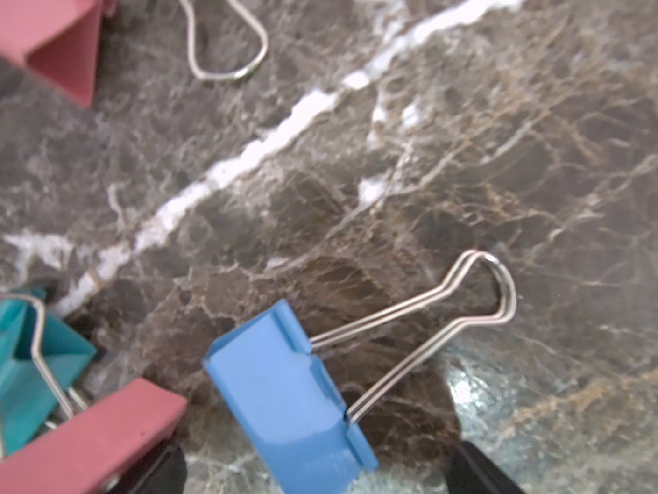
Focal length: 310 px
### Pulling the pink binder clip located at (42,33) to centre it in the picture: is the trailing edge its right or left side?
Left.

### Once the image is turned upside down by a half-turn rotation, is the pink binder clip located at (42,33) on the right or left of the blue binder clip located at (313,454)?
Right.

